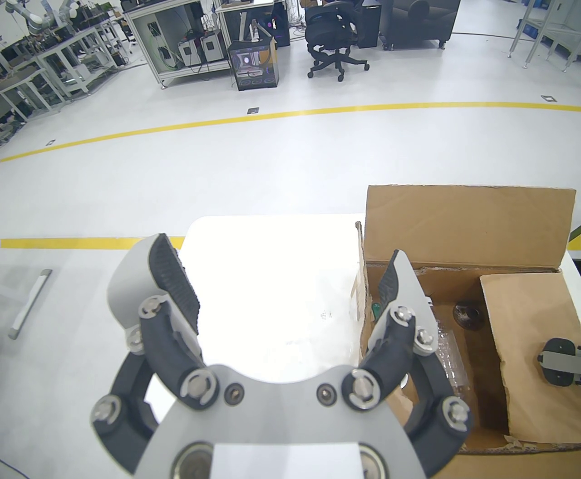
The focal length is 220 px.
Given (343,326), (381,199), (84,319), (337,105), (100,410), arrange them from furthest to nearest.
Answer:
(337,105) > (84,319) > (343,326) > (381,199) > (100,410)

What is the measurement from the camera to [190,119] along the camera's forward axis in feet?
7.43

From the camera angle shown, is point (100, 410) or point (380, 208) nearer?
point (100, 410)

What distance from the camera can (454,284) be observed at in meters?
0.37

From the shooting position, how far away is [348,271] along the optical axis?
1.688 ft

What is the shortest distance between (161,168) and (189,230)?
158.8 cm

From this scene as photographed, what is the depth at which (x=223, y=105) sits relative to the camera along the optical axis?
2.33 meters

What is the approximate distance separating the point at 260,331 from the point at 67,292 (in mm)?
1607

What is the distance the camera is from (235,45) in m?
2.21

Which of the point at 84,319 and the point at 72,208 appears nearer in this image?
the point at 84,319

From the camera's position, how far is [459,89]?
1.96 m

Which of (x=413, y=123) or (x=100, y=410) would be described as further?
(x=413, y=123)

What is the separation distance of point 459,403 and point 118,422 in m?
0.11

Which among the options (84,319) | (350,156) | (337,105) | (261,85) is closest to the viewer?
(84,319)

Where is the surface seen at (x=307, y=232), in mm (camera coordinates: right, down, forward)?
(67, -24, 585)

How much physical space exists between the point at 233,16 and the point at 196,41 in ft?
1.90

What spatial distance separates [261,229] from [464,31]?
4.70 m

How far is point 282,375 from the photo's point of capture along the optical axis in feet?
1.38

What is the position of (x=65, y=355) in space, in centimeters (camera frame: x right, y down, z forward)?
(-121.8, 63.4, 111.0)

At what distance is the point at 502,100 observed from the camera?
179.8 cm

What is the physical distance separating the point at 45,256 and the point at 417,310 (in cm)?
234.5

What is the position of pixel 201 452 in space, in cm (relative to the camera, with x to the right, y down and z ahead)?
(-2.0, 5.2, 5.0)

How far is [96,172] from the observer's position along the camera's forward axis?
2002mm
